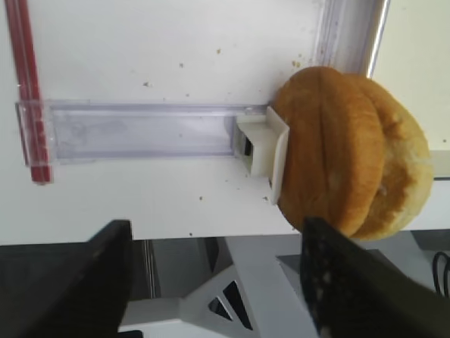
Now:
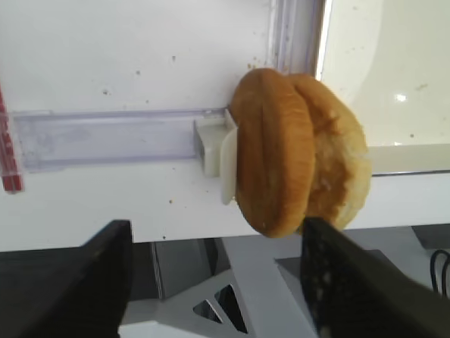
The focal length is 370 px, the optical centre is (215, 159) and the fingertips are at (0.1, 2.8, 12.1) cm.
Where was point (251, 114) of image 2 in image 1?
[305, 113]
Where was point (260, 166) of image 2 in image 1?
[316, 168]
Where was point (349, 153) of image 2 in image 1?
[412, 158]
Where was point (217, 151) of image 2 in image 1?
[270, 150]
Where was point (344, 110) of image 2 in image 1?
[405, 113]
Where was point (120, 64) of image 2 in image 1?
[163, 56]
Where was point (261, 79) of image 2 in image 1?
[321, 78]
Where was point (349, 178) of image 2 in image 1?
[410, 184]
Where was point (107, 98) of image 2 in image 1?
[147, 90]
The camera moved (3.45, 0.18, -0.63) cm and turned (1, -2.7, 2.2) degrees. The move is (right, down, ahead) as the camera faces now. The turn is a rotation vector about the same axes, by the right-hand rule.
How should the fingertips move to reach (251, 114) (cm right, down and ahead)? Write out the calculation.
Match in image 1: (305, 113)
Lens distortion: small
Without the rotation = (305, 113) rotated by (-1, 2.7, -2.2) degrees = (322, 115)
Disparity in x = 322 - 251 = 71 px
Pixels from centre = 322 - 215 = 107 px
Depth = (focal length · move right - pixels from centre · move ahead) / disparity = (370 · 3.45 - 107 · (-0.63)) / 71 = (1276.5 - (-67.41)) / 71 = 1343.91 / 71 = 18.9 cm
Right of the camera = (x - centre x) · depth / focal length = (251 - 215) · 18.9 / 370 = 1.8 cm
Down from the camera = (y - centre y) · depth / focal length = (114 - 159) · 18.9 / 370 = -2.3 cm
Offset = (right, down, depth) - fingertips = (1.8, -2.3, 18.9) - (0.1, 2.8, 12.1) = (1.7, -5.1, 6.8) cm
Would the fingertips close on that exact spot? no
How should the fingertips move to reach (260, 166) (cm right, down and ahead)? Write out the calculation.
Match in image 1: (316, 168)
Lens distortion: small
Without the rotation = (316, 168) rotated by (-1, 2.7, -2.2) degrees = (335, 170)
Disparity in x = 335 - 260 = 75 px
Pixels from centre = 335 - 215 = 120 px
Depth = (focal length · move right - pixels from centre · move ahead) / disparity = (370 · 3.45 - 120 · (-0.63)) / 75 = (1276.5 - (-75.6)) / 75 = 1352.1 / 75 = 18.0 cm
Right of the camera = (x - centre x) · depth / focal length = (260 - 215) · 18.0 / 370 = 2.2 cm
Down from the camera = (y - centre y) · depth / focal length = (166 - 159) · 18.0 / 370 = 0.3 cm
Offset = (right, down, depth) - fingertips = (2.2, 0.3, 18.0) - (0.1, 2.8, 12.1) = (2.1, -2.5, 5.9) cm
Would the fingertips close on that exact spot? no
